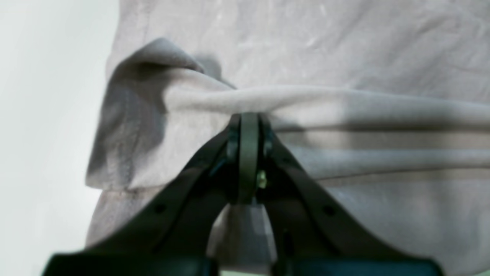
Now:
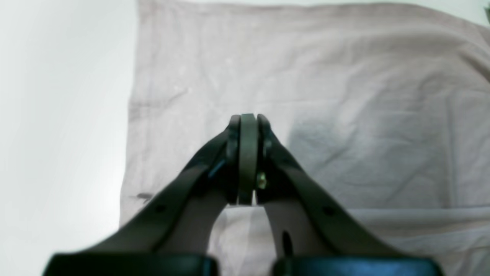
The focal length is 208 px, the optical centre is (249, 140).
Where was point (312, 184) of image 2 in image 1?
on the gripper
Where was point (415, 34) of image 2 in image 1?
out of view
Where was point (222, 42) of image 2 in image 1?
out of view
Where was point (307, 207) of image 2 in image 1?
on the gripper
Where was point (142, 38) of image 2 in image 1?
out of view
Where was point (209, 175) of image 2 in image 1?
on the gripper
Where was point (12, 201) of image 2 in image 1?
out of view
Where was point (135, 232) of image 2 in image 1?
on the gripper
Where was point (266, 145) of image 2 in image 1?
on the gripper
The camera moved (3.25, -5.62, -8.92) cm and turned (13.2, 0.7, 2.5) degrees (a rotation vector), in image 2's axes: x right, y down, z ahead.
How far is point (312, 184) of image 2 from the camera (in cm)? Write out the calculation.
Match in image 1: it moves with the camera, so can't triangulate
Depth by eye ≈ 7.3 cm
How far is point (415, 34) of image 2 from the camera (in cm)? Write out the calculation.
Match in image 1: out of view, so can't triangulate
Depth by eye ≈ 21.3 cm
